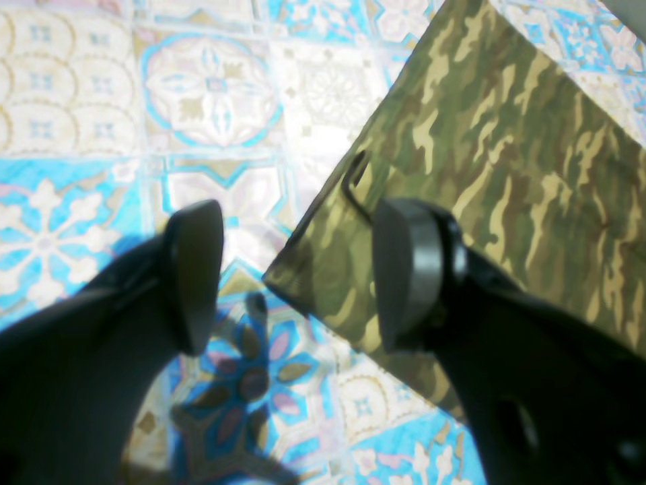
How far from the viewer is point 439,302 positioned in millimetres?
83

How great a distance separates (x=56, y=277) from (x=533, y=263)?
32.7 centimetres

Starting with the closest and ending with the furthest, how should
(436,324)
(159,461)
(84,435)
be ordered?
1. (84,435)
2. (436,324)
3. (159,461)

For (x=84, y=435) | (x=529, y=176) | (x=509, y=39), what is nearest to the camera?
(x=84, y=435)

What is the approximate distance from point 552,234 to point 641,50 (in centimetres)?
39.3

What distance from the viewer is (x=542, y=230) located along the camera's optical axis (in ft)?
1.045

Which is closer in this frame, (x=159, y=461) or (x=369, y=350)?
(x=159, y=461)

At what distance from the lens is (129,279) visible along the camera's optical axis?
0.240 ft

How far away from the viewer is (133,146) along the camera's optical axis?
0.201 meters

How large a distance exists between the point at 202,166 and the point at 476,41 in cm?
30.6

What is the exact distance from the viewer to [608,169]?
38.9 cm

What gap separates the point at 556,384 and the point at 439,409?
19.1 cm

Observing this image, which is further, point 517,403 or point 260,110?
point 260,110

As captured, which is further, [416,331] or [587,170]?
[587,170]

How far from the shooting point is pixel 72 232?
17.6 centimetres

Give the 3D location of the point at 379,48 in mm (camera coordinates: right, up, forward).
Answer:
(47, 162, 309)

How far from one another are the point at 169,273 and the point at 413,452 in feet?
0.644

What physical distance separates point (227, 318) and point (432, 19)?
1.091ft

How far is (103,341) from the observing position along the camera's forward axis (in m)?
0.064

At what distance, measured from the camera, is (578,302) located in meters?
0.313

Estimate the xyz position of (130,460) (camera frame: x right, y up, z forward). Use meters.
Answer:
(-0.086, -0.097, 0.158)

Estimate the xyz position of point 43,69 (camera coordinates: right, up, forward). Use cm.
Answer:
(-15.2, 9.4, 19.3)

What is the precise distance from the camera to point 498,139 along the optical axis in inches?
13.01
